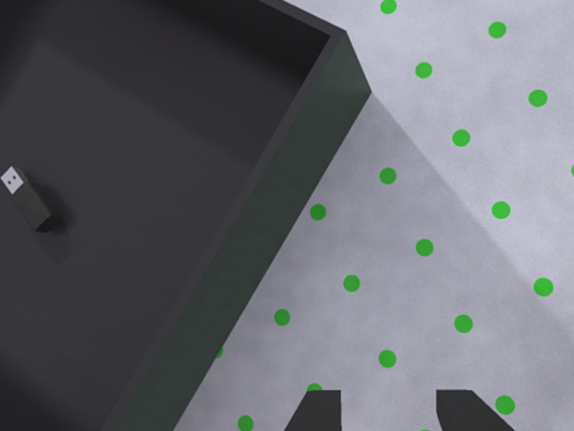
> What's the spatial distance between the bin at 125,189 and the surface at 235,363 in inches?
3.8
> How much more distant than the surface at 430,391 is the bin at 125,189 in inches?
1.9
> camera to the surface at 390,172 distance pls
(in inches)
9.0
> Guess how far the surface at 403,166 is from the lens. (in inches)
8.9
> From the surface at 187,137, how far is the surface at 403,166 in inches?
4.0
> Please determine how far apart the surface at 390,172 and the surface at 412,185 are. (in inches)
0.4
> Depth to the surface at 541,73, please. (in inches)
8.5
